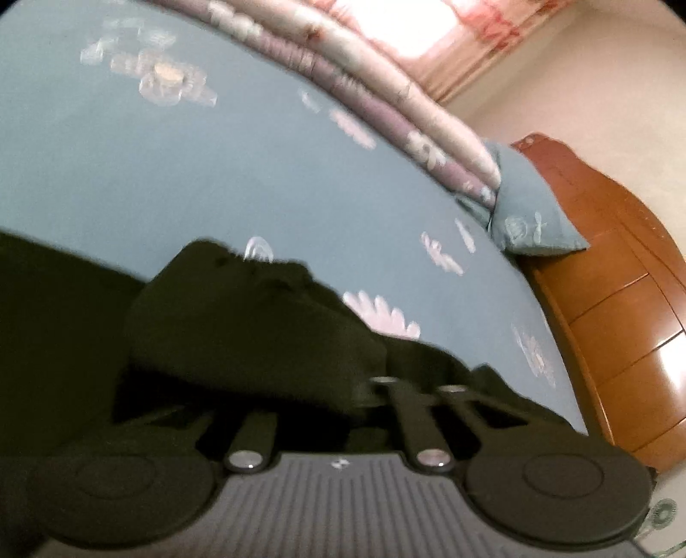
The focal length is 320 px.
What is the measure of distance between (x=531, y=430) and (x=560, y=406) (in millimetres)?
754

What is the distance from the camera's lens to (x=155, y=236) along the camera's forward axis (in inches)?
7.69

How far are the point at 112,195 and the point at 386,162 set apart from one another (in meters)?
0.646

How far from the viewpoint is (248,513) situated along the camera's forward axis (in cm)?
4.5

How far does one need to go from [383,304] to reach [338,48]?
783mm

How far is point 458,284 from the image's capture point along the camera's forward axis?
538 millimetres

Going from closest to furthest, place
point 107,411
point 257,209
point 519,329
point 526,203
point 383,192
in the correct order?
1. point 107,411
2. point 257,209
3. point 383,192
4. point 519,329
5. point 526,203

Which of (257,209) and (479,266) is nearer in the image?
(257,209)

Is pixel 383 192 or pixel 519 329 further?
pixel 519 329

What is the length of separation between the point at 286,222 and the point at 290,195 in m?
0.051

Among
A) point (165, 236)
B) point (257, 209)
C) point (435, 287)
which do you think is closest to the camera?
point (165, 236)

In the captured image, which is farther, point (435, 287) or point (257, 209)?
point (435, 287)

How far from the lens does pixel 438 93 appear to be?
6.624ft

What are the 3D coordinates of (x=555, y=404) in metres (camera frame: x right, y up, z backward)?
(0.497, -0.262, -0.578)

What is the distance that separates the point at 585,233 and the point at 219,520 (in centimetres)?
140.2

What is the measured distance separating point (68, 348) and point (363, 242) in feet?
1.103

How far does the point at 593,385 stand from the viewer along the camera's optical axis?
0.726m

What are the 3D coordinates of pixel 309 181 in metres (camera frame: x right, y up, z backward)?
(-0.040, 0.140, -0.396)

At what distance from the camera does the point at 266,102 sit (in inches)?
18.69

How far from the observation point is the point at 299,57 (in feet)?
2.346

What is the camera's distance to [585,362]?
78.7 centimetres

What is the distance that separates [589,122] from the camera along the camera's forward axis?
1197 mm

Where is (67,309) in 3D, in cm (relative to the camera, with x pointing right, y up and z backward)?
(-14.4, -1.0, -12.2)
